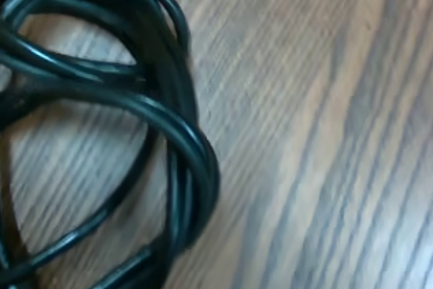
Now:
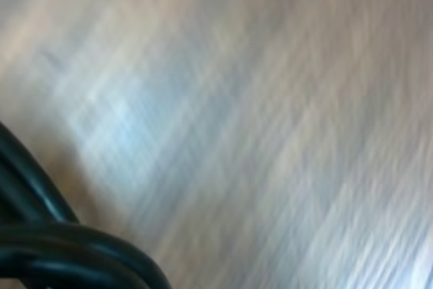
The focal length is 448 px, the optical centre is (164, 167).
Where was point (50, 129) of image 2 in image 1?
out of view
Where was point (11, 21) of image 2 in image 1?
out of view
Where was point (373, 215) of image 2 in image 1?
[275, 58]
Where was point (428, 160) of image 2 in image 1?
[321, 14]
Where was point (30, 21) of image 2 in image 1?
out of view
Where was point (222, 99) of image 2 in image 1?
out of view
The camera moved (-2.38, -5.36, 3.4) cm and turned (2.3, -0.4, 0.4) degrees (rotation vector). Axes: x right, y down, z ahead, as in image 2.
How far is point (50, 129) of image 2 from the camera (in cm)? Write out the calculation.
Same point in image 1: out of view, so can't triangulate
Depth ≈ 15.2 cm
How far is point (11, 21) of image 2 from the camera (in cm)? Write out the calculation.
Same point in image 1: out of view, so can't triangulate
Depth ≈ 15.6 cm
